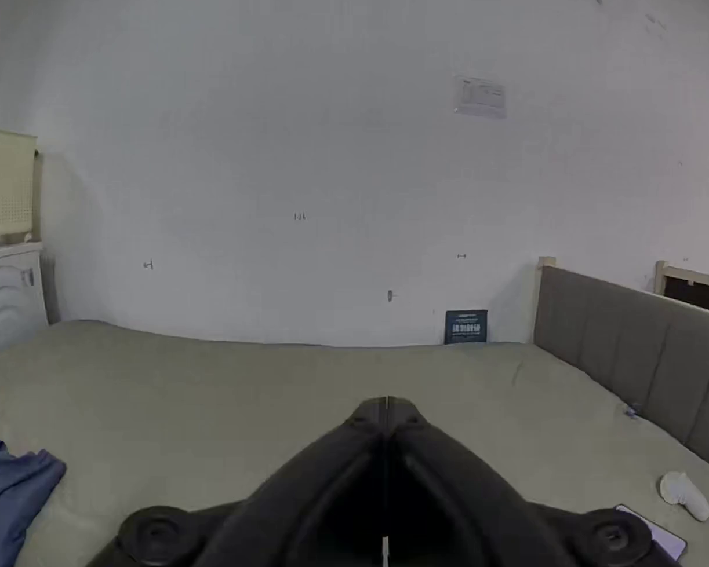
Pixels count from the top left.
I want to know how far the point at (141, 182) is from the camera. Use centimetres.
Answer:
That's 112.7 cm.
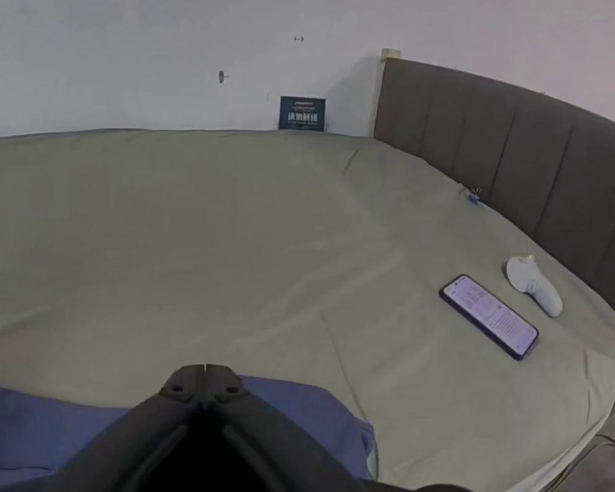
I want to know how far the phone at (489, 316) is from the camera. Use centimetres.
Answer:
That's 48.7 cm.
